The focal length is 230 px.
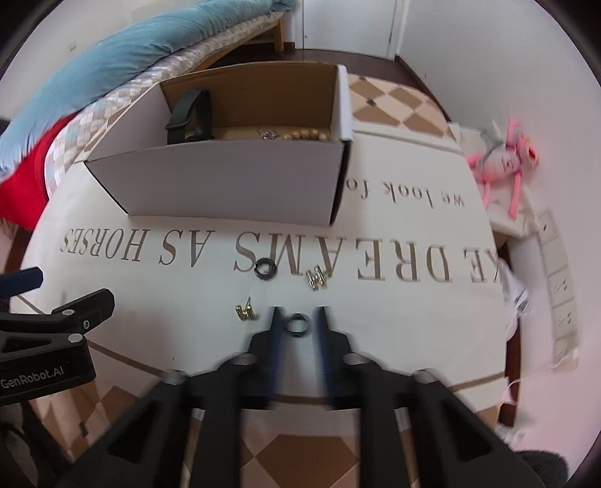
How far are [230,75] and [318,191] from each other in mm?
148

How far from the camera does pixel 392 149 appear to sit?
0.195 metres

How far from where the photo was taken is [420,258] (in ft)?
0.479

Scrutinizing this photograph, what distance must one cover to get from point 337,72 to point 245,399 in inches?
8.71

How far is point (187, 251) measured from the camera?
150 millimetres

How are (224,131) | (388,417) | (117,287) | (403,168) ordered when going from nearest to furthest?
(388,417) < (117,287) < (403,168) < (224,131)

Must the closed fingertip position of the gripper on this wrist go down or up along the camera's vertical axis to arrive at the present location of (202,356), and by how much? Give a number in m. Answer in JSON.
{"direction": "down", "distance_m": 0.024}

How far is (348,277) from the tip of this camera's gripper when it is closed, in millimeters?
40

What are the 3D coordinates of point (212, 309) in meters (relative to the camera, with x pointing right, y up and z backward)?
(-0.053, -0.033, -0.133)

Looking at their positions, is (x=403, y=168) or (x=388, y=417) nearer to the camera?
(x=388, y=417)

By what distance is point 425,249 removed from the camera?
149 millimetres

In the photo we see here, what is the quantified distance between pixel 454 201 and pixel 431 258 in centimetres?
7.1

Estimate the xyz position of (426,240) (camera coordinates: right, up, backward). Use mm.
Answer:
(94, 11, -152)

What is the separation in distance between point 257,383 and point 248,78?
222mm

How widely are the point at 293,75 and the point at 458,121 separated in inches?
45.42

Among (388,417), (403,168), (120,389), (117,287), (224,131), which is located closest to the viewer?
(388,417)

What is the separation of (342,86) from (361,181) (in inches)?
3.07

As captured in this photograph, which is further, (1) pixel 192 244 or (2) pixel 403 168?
(2) pixel 403 168

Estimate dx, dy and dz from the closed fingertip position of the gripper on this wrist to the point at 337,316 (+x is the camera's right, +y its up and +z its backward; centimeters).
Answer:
(2.2, 0.1, -0.2)

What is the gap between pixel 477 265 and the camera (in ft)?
0.469

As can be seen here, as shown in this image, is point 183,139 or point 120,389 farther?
point 183,139

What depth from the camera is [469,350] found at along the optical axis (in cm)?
11.7

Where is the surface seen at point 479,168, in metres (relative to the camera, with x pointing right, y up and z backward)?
(0.545, 0.262, -0.505)

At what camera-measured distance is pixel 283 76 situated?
156 millimetres

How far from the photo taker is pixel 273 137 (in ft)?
0.638

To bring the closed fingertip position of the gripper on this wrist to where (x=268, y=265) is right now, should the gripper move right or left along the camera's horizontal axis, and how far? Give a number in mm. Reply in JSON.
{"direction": "left", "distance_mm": 20}

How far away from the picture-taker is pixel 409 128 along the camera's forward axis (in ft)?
0.698
